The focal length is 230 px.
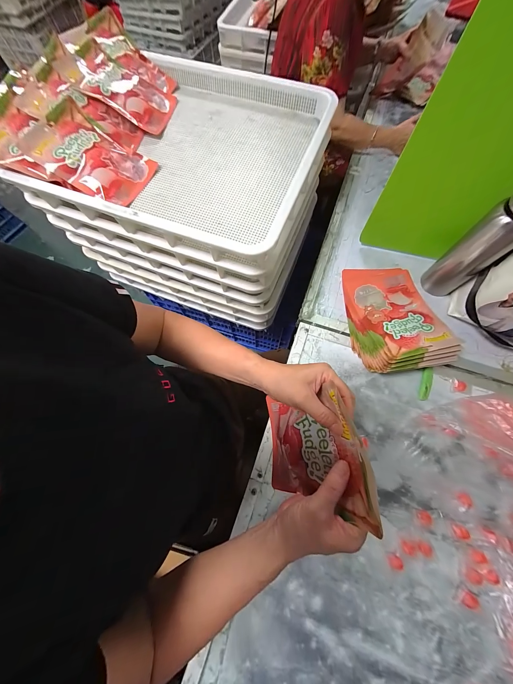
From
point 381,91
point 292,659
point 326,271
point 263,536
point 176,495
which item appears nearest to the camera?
point 263,536

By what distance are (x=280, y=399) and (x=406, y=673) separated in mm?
484

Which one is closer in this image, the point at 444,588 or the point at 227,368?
the point at 227,368

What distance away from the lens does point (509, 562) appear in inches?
15.29

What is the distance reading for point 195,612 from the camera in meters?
0.261

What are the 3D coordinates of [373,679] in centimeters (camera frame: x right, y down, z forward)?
(17.9, 51.6, 35.1)

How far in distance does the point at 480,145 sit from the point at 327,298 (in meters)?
0.424

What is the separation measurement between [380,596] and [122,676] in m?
0.388

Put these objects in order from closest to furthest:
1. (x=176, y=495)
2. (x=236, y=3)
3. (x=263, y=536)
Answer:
(x=263, y=536) → (x=176, y=495) → (x=236, y=3)

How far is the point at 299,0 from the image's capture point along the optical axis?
1.837ft

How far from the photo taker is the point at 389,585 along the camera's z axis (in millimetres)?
388

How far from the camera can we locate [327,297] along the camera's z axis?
589mm

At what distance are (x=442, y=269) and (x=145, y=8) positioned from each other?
6.540ft

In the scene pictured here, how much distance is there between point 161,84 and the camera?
592mm

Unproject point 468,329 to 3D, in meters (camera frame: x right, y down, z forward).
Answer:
(0.499, -0.029, 0.541)

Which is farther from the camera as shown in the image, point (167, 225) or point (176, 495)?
point (176, 495)

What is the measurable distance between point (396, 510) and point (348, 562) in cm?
12.6

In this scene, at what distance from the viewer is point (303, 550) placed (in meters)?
0.247

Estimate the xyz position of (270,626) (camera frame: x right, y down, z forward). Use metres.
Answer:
(0.022, 0.463, 0.374)

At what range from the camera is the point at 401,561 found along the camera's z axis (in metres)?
0.394

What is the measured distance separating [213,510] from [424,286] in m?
0.737

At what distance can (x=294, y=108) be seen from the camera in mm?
571

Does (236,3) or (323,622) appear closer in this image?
(323,622)
